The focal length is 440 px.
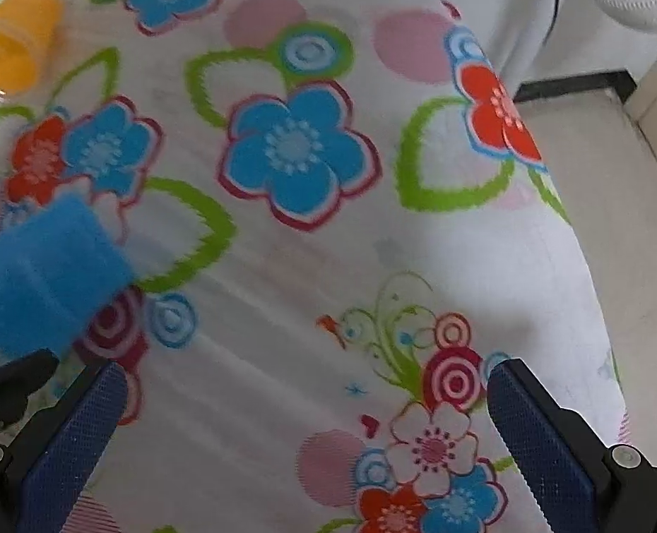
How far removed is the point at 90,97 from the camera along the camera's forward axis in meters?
0.237

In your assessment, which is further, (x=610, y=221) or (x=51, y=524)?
(x=610, y=221)

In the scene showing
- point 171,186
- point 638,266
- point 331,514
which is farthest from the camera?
point 638,266

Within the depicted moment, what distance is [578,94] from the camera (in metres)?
1.035

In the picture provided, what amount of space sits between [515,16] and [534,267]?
723 millimetres

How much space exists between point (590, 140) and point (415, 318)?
1112mm

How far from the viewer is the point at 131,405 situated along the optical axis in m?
0.187

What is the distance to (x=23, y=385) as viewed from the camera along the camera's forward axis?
116 millimetres

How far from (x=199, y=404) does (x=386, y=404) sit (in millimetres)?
84

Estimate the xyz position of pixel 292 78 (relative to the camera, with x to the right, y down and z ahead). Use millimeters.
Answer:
(-20, -106, 230)

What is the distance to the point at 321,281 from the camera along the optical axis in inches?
7.81

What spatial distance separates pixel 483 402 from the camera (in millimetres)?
180

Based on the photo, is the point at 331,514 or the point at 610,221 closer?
the point at 331,514

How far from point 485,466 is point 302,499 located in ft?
0.271

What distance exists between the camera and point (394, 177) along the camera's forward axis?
0.210 m

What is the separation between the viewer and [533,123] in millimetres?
1014

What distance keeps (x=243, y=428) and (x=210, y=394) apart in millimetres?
21

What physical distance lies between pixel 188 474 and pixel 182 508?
0.73 inches

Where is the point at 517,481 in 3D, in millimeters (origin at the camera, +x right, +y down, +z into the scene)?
(87, 99, 169)

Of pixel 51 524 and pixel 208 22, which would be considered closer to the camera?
pixel 51 524

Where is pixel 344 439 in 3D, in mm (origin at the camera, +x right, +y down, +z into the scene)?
(7, 75, 179)

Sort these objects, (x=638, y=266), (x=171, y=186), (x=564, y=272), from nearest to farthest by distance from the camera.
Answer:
(x=564, y=272) < (x=171, y=186) < (x=638, y=266)

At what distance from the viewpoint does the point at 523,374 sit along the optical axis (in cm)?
10.1
